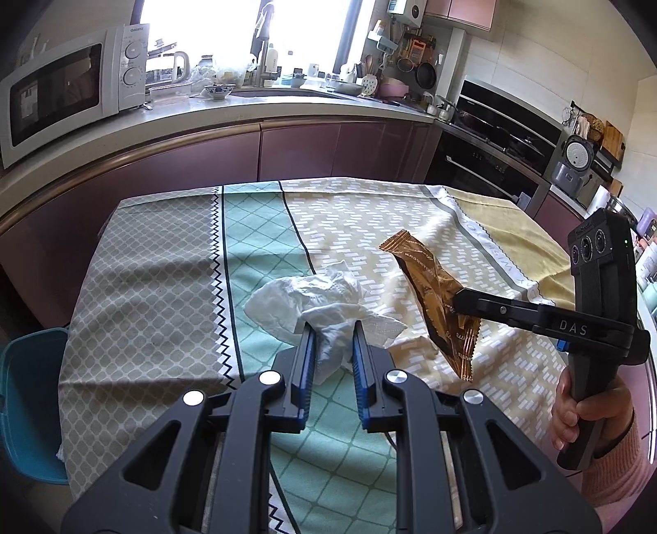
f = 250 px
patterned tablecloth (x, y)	173,263
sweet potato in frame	NO
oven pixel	489,160
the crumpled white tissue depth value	12.1 cm
